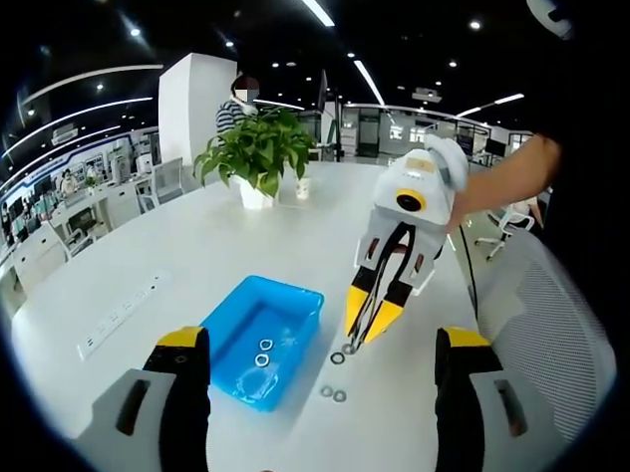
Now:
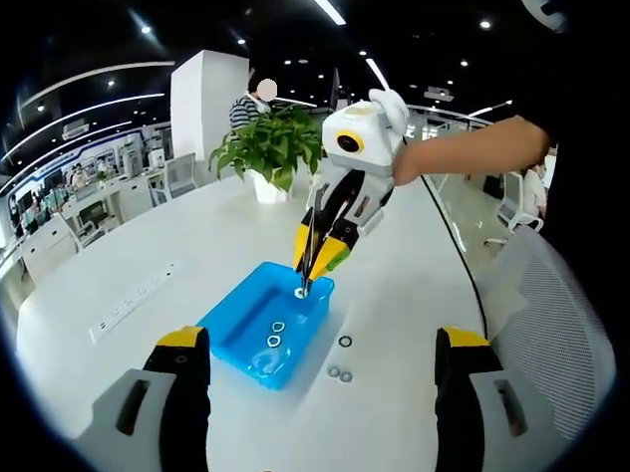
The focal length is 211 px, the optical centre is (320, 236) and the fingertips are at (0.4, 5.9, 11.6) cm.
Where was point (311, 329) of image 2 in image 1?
[301, 346]
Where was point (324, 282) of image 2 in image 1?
[313, 296]
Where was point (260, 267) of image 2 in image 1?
[246, 281]
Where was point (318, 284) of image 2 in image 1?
[307, 298]
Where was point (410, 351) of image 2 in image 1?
[405, 364]
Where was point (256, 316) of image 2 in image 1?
[242, 333]
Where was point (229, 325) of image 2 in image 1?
[215, 343]
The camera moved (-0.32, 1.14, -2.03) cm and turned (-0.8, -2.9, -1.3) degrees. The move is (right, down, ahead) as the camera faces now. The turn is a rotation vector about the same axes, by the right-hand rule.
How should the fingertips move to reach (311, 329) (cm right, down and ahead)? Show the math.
Same point in image 1: (301, 346)
Lens distortion: too large to triangulate
Depth by eye ~ 24.3 cm
Right of the camera ~ -1.1 cm
Down from the camera ~ 11.4 cm
From the fingertips = (right, down, depth) - fingertips = (-1.1, 11.4, 24.3) - (0.4, 5.9, 11.6) = (-1.5, 5.5, 12.7) cm
Would closing now pinch that exact spot? no
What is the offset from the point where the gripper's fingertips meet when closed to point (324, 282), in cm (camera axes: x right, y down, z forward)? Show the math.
Same point in image 1: (313, 296)
Lens distortion: too large to triangulate
Depth by eye ~ 28.8 cm
Right of the camera = (x - centre x) * depth / focal length = (324 - 320) * 28.8 / 211 = 0.5 cm
Down from the camera = (y - centre y) * depth / focal length = (282 - 236) * 28.8 / 211 = 6.3 cm
From the fingertips = (right, down, depth) - fingertips = (0.5, 6.3, 28.8) - (0.4, 5.9, 11.6) = (0.1, 0.4, 17.2) cm
Would closing now pinch that exact spot? no
